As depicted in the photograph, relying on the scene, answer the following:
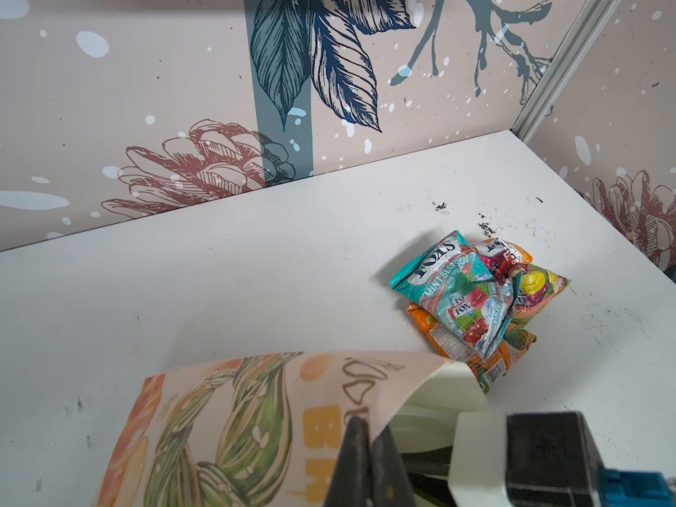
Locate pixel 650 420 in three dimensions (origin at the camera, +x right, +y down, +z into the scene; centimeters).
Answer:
(41.9, 20.9, 37.6)

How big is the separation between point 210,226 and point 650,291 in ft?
2.44

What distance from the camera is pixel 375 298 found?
43.6cm

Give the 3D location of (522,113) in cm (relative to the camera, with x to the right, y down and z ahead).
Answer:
(45.9, -32.5, 72.9)

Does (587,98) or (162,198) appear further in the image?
(587,98)

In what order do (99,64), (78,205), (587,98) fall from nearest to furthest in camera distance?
1. (99,64)
2. (78,205)
3. (587,98)

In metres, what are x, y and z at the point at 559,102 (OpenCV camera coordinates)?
(0.512, -0.326, 0.668)

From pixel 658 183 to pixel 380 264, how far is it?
1.889ft

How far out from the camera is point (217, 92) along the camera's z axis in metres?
0.41

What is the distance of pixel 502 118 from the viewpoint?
2.347ft

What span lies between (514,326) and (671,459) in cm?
24.0

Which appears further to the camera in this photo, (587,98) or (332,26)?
(587,98)

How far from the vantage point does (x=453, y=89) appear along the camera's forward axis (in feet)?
1.92

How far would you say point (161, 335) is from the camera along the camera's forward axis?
38.1 centimetres

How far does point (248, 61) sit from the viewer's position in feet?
1.32

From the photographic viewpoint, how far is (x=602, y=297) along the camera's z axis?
480 mm

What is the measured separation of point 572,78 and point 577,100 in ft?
0.14

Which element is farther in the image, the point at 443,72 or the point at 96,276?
the point at 443,72

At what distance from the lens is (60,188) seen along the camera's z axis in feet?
1.35

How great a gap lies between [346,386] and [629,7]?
81.1 centimetres

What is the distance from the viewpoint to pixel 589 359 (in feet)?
1.36

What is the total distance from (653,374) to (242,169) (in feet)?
2.24

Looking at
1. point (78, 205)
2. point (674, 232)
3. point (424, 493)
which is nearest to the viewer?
point (424, 493)
